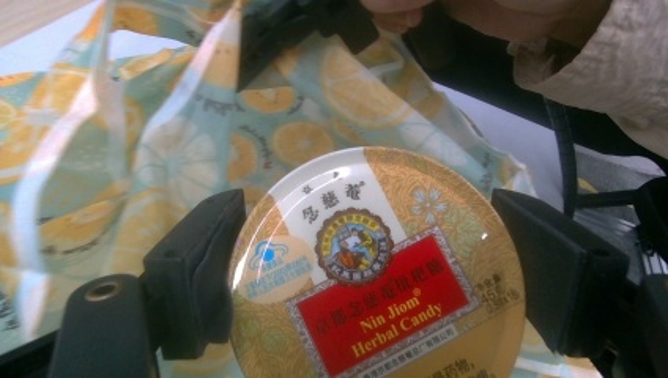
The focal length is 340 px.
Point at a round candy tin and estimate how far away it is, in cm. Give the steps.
Location: (377, 284)
Opposite edges: (234, 261), (519, 263)
Apparent size = sqrt((519 - 234)^2 + (263 - 261)^2) = 285 px
True size: about 5.7 cm
Distance = focal length * true size / apparent size = 340 * 5.7 / 285 = 6.8 cm
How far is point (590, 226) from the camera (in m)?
1.139
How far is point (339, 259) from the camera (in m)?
0.067
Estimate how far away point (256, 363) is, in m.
0.067
